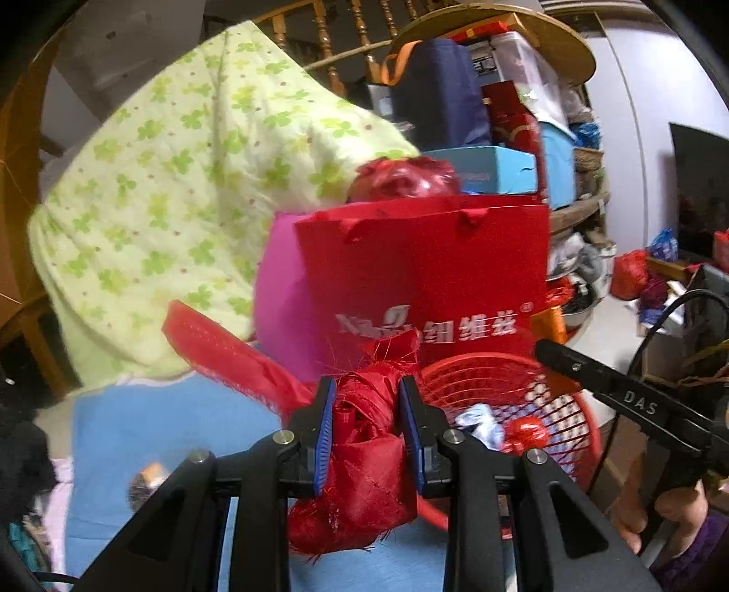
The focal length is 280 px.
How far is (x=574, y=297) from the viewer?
3.505 feet

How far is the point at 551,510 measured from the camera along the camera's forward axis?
0.04m

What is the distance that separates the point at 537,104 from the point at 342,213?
766mm

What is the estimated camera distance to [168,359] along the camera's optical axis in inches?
29.25

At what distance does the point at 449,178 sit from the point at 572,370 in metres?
0.46

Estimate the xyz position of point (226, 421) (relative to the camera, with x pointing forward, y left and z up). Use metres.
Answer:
(0.495, 0.281, -0.224)

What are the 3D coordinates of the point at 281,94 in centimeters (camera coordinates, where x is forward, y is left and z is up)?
(68.8, 27.1, 72.2)

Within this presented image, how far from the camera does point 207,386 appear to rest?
2.058 feet

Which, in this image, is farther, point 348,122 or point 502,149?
point 348,122

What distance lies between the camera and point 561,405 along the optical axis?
0.890 feet

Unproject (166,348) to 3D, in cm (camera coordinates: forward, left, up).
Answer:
(75.8, 65.3, -11.9)

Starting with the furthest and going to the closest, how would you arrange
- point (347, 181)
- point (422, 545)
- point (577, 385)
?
1. point (347, 181)
2. point (422, 545)
3. point (577, 385)

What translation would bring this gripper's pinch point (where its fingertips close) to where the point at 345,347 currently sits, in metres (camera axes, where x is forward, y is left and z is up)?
(0.309, 0.028, -0.020)

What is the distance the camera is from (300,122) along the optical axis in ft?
2.04

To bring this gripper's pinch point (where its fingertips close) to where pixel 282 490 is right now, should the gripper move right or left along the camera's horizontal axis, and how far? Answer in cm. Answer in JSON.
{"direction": "left", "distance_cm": 2.1}

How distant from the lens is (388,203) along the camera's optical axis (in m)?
0.43

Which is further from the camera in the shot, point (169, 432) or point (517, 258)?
point (169, 432)

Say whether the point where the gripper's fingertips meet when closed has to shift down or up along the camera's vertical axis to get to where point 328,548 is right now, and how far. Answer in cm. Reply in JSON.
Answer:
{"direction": "down", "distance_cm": 5.4}

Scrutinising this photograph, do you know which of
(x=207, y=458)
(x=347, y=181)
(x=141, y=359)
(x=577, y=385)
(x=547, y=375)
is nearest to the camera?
(x=207, y=458)

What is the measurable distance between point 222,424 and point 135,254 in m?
0.75

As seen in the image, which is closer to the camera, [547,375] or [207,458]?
[207,458]

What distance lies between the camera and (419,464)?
0.234 feet

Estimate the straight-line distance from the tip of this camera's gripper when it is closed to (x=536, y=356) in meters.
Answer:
0.13

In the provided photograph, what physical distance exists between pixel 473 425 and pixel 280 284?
45.4 cm

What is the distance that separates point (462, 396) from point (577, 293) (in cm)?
116.7

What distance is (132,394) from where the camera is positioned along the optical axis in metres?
0.55
